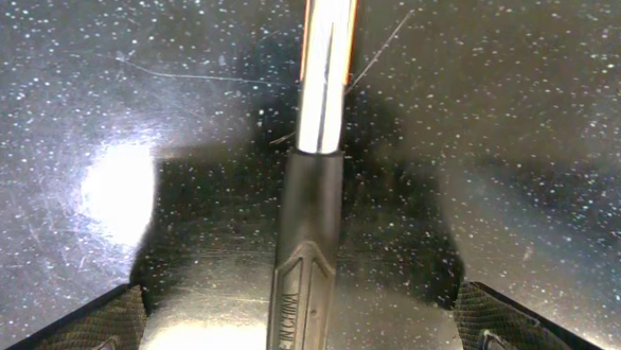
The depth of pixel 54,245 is 0.087 metres.
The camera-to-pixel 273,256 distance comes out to 0.090 metres.
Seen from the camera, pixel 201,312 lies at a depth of 0.093 metres.
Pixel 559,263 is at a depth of 0.095 metres.
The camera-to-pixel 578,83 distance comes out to 0.084 metres.
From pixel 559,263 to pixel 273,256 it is 0.077 metres.
